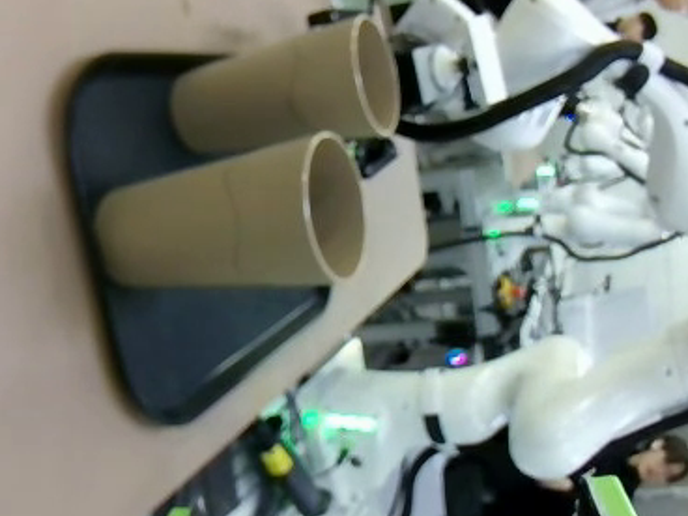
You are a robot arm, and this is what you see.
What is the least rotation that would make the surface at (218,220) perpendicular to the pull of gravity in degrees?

86°

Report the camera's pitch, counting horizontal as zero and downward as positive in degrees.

23°

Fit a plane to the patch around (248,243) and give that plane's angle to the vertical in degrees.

4°

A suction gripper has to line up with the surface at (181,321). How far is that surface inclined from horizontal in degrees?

0°

